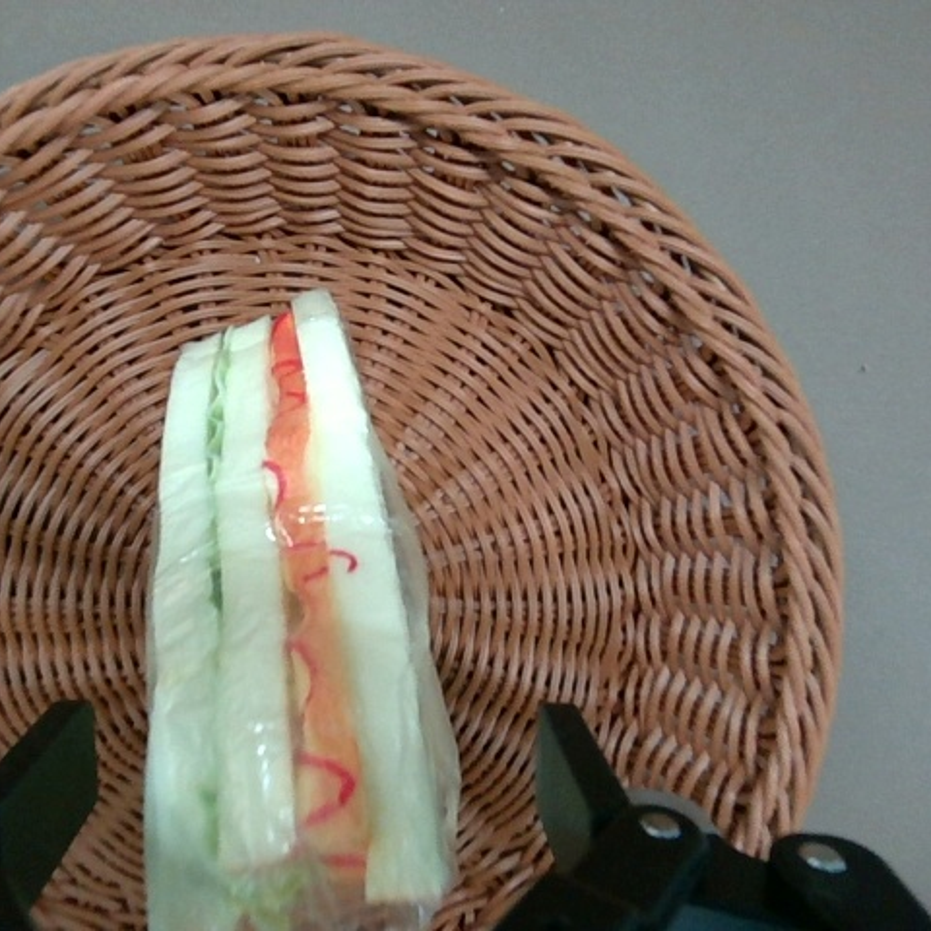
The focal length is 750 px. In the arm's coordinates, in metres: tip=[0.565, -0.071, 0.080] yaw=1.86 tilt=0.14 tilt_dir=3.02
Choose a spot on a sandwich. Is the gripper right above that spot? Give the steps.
Sandwich: at (295, 621)
Going straight down, the gripper lands at: (321, 716)
Error right in the image ≈ -0.004 m
Error up in the image ≈ 0.026 m
Image right, in the arm's axes = (cos(yaw), sin(yaw)) = (cos(1.86), sin(1.86)) = (-0.285, 0.958)
Image up, in the arm's axes = (-sin(yaw), cos(yaw)) = (-0.958, -0.285)
Move = error right * image right + error up * image up = -0.004 * (-0.285, 0.958) + 0.026 * (-0.958, -0.285) = (-0.024, -0.011) m
New position = tip + move = (0.565, -0.071) + (-0.024, -0.011) = (0.541, -0.082) m
Distance to move = sqrt((-0.024)^2 + (-0.011)^2) = 0.026 m
Lined up (within 0.02 m)? 0.026 >= 0.02, so no
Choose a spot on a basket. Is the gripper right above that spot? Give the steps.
Basket: at (625, 485)
Going straight down, the gripper lands at: (321, 716)
Error right in the image ≈ 0.092 m
Error up in the image ≈ 0.046 m
Image right, in the arm's axes = (cos(yaw), sin(yaw)) = (cos(1.86), sin(1.86)) = (-0.285, 0.958)
Image up, in the arm's axes = (-sin(yaw), cos(yaw)) = (-0.958, -0.285)
Move = error right * image right + error up * image up = 0.092 * (-0.285, 0.958) + 0.046 * (-0.958, -0.285) = (-0.070, 0.075) m
New position = tip + move = (0.565, -0.071) + (-0.070, 0.075) = (0.495, 0.004) m
Distance to move = sqrt((-0.070)^2 + 0.075^2) = 0.103 m
Lined up (within 0.02 m)? 0.103 >= 0.02, so no
